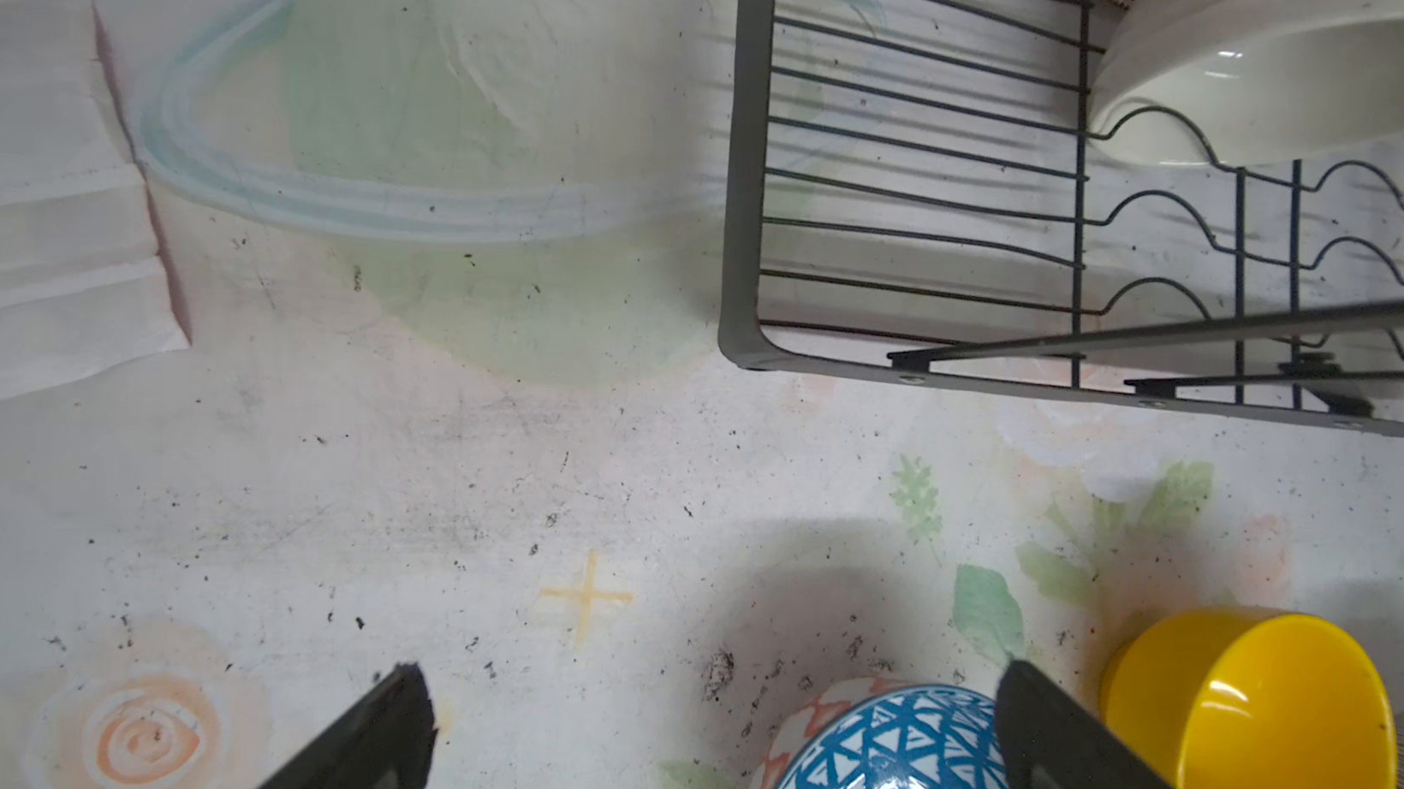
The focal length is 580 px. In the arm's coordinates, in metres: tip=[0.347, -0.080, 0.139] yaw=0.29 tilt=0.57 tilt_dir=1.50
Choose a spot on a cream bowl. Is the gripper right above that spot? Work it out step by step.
Cream bowl: pixel (1345, 18)
Going straight down, the gripper lands at: (636, 540)
Gap right in the picture ≈ 0.188 m
Gap up in the picture ≈ 0.146 m
Picture right, in the arm's axes = (cos(yaw), sin(yaw)) = (cos(0.29), sin(0.29)) = (0.958, 0.286)
Picture up, in the arm's axes = (-sin(yaw), cos(yaw)) = (-0.286, 0.958)
Move = gap right × picture right + gap up × picture up = 0.188 × (0.958, 0.286) + 0.146 × (-0.286, 0.958) = (0.138, 0.194) m
Target = tip + move = (0.347, -0.080) + (0.138, 0.194) = (0.485, 0.114) m
Distance to move = √(0.138² + 0.194²) = 0.238 m
Lined up (within 0.02 m)? 0.238 ≥ 0.02, so no
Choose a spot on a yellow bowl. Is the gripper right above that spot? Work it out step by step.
Yellow bowl: pixel (1242, 696)
Going straight down, the gripper lands at: (636, 540)
Gap right in the picture ≈ 0.263 m
Gap up in the picture ≈ -0.073 m
Picture right, in the arm's axes = (cos(yaw), sin(yaw)) = (cos(0.29), sin(0.29)) = (0.958, 0.286)
Picture up, in the arm's axes = (-sin(yaw), cos(yaw)) = (-0.286, 0.958)
Move = gap right × picture right + gap up × picture up = 0.263 × (0.958, 0.286) + (-0.073) × (-0.286, 0.958) = (0.273, 0.005) m
Target = tip + move = (0.347, -0.080) + (0.273, 0.005) = (0.620, -0.075) m
Distance to move = √(0.273² + 0.005²) = 0.273 m
Lined up (within 0.02 m)? 0.273 ≥ 0.02, so no
